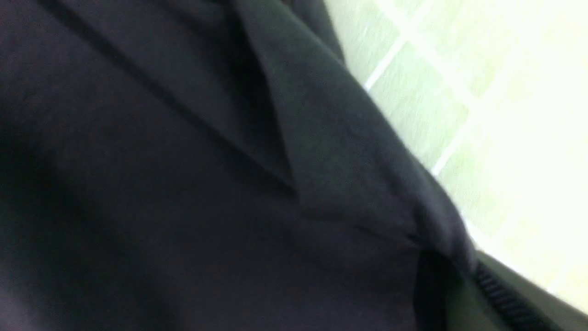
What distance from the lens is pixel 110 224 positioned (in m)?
0.153

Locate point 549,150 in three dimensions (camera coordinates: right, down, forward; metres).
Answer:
(0.120, -0.011, 0.205)

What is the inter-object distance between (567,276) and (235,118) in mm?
192

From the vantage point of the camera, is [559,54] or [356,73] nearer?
[356,73]

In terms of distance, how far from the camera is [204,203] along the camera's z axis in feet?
0.527

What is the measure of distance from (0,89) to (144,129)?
4.5cm

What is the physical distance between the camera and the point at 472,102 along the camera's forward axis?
0.186m

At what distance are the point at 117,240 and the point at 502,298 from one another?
0.422 feet

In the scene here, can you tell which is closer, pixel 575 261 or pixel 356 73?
pixel 356 73

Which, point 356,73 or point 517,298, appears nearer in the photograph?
point 517,298

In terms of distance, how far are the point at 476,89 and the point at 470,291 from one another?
0.123 metres

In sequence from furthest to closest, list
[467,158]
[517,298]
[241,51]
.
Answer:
[467,158], [241,51], [517,298]

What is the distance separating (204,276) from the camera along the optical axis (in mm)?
163

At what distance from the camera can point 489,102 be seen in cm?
18.9

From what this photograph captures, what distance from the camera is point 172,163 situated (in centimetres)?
15.6

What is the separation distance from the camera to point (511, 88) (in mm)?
192

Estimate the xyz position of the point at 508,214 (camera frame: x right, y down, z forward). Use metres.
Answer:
(0.099, 0.020, 0.201)

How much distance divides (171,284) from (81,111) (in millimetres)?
71

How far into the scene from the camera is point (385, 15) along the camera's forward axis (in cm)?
16.6

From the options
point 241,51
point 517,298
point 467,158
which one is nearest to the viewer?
point 517,298

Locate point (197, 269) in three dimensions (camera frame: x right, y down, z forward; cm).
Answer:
(-4.1, 3.7, 16.2)

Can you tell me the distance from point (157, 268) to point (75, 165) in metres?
0.047

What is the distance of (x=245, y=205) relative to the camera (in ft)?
0.538
